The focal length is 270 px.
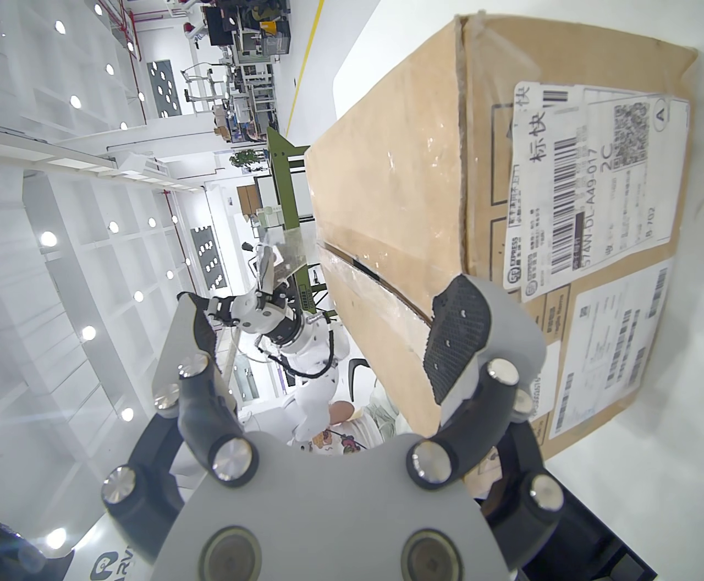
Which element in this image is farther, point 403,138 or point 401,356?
point 401,356

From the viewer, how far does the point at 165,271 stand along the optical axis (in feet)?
19.661

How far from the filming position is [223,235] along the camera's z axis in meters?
6.363

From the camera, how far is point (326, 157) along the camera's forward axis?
0.774 ft

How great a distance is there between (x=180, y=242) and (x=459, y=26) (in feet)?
25.684

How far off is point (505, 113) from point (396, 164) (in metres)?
0.051

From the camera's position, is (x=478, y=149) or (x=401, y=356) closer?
(x=478, y=149)

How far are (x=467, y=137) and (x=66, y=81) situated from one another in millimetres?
6621

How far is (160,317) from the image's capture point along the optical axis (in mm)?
5494

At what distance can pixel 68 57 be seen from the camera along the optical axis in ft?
12.509

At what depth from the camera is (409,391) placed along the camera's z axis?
0.190 meters

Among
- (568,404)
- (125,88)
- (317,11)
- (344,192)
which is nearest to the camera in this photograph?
(568,404)

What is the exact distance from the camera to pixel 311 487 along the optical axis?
5.2 cm

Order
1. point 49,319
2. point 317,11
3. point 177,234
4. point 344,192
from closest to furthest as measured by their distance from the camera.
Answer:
point 344,192, point 317,11, point 49,319, point 177,234

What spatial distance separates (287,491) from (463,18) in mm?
128

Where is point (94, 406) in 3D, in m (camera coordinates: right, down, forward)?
(-3.776, 1.948, 3.840)

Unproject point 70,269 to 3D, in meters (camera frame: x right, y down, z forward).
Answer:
(-4.211, -0.164, 3.906)

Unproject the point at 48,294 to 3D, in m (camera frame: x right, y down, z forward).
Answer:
(-4.232, 0.208, 3.582)

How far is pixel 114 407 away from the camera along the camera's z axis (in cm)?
415.7

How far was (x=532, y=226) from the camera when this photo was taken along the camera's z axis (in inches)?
3.74

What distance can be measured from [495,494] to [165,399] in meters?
0.098

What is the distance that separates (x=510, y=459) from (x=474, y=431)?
0.022 meters

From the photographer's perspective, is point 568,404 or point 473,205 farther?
point 568,404
